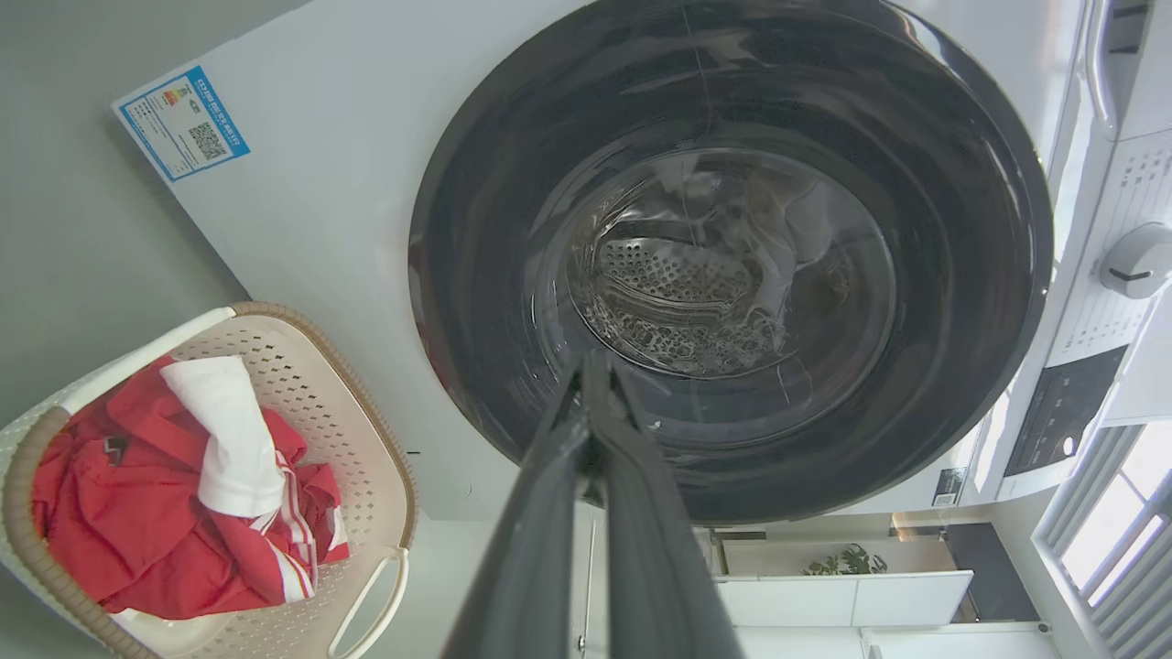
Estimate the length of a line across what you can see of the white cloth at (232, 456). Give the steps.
True span ≈ 13.6 cm
Opposite edges: (203, 359), (251, 517)
Apparent span = √((251 - 203)² + (517 - 359)²) = 165 px
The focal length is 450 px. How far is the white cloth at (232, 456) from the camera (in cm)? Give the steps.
Distance from the camera = focal length · true span / apparent span = 450 · 13.6 / 165 = 37.1 cm
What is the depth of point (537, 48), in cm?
27.4
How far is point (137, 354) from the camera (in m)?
0.260
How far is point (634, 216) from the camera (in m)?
0.376
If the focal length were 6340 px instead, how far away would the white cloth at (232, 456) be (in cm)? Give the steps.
Distance from the camera = focal length · true span / apparent span = 6340 · 13.6 / 165 = 522.6 cm
